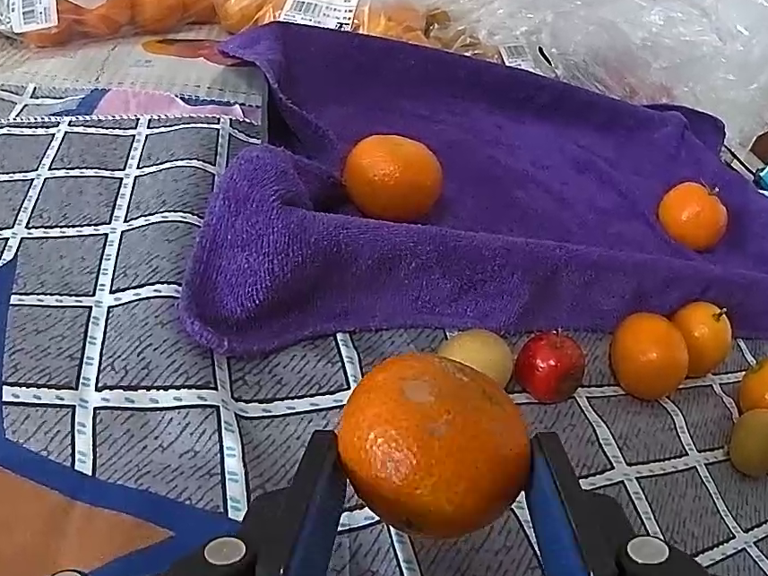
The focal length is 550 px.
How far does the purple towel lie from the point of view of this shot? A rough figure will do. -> approximately 19 centimetres
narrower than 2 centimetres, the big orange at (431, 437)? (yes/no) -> no
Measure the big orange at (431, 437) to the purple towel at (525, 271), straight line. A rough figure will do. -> approximately 10 centimetres
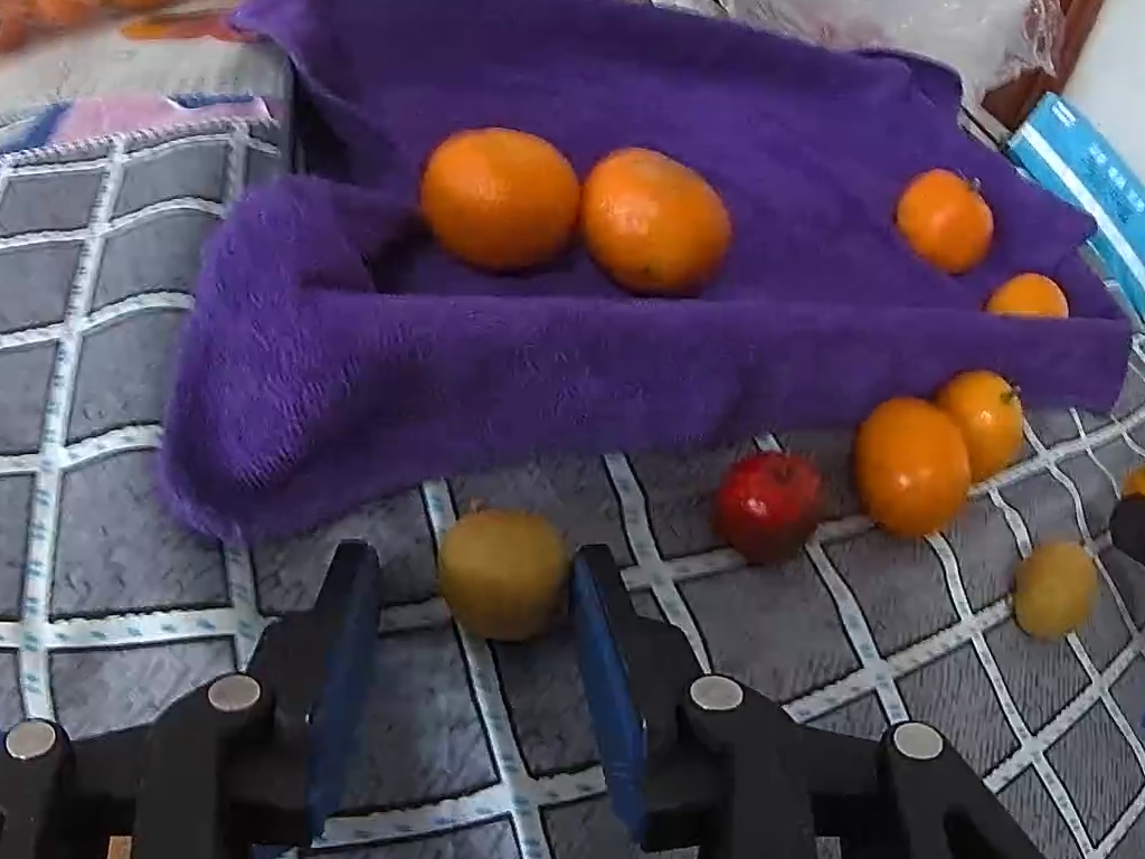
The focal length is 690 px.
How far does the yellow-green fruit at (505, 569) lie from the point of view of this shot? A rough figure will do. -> approximately 11 centimetres
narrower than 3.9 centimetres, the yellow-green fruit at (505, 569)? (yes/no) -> yes
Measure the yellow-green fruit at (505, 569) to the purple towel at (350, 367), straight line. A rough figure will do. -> approximately 4 centimetres
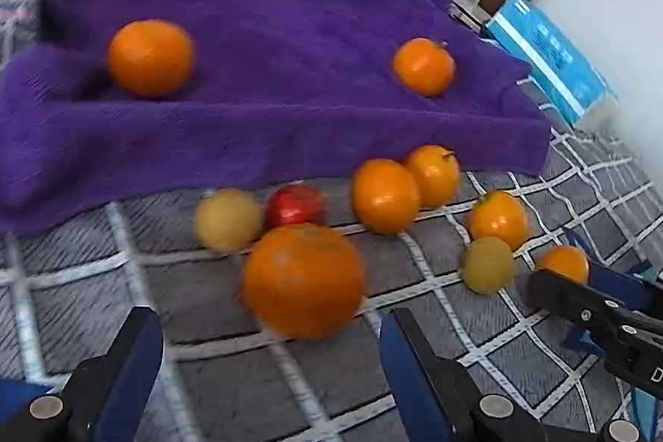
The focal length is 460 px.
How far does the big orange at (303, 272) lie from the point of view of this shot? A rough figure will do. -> approximately 14 centimetres
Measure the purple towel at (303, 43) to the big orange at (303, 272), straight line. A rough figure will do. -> approximately 20 centimetres
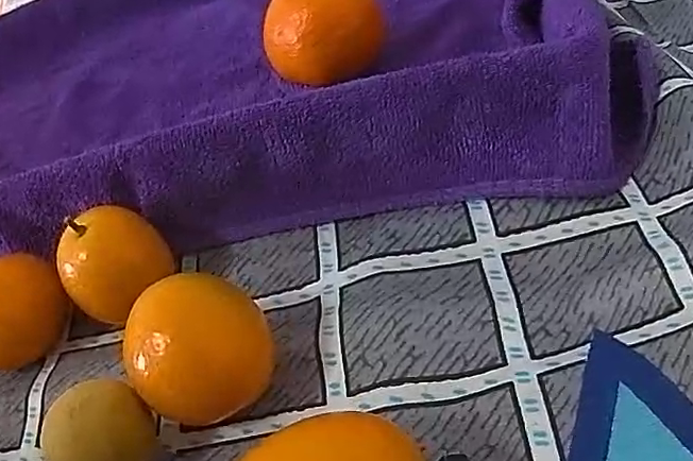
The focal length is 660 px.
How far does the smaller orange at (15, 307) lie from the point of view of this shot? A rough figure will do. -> approximately 17 centimetres
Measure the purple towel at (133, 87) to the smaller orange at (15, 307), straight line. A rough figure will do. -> approximately 14 centimetres
